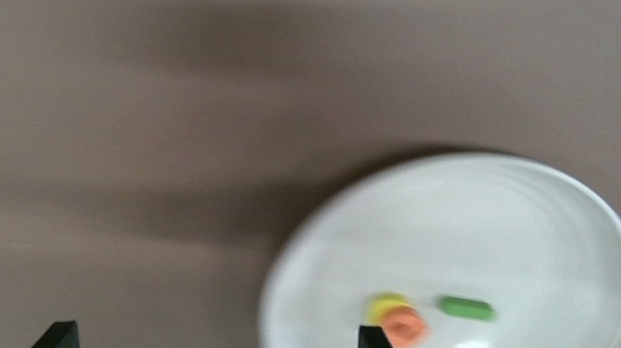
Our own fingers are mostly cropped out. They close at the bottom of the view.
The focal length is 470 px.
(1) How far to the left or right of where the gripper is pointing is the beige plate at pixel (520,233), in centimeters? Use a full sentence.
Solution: Lining my fingers up with the beige plate at pixel (520,233) takes a sideways move of 15.6 cm to the right.
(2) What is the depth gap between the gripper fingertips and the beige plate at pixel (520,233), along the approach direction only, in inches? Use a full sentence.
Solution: In the pointing direction, the distance still to close between the jaws and the beige plate at pixel (520,233) is 3.6 in.
